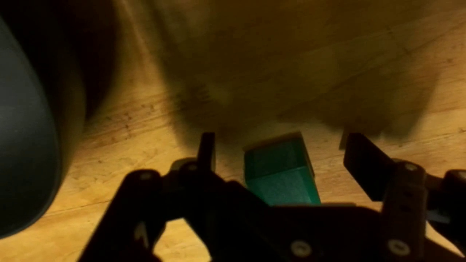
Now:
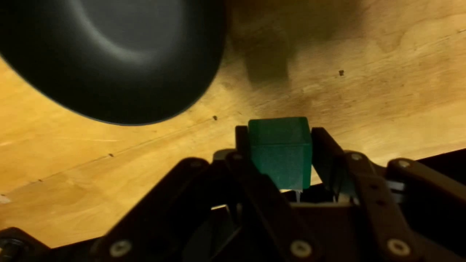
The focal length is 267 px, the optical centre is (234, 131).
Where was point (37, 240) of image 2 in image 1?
out of view
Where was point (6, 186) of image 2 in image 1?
out of view
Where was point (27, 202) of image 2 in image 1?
out of view
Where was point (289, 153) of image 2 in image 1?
moved
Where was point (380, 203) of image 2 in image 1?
on the gripper
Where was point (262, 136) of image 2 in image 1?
moved
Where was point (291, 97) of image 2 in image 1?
hidden
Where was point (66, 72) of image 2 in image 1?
out of view
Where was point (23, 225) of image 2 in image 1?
out of view
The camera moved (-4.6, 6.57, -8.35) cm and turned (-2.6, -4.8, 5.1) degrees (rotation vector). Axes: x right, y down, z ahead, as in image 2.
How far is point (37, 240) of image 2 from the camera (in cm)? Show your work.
In image 1: out of view, so can't triangulate
Depth by eye ≈ 49.1 cm
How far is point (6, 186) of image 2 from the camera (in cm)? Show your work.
In image 1: out of view, so can't triangulate
Depth by eye ≈ 40.0 cm
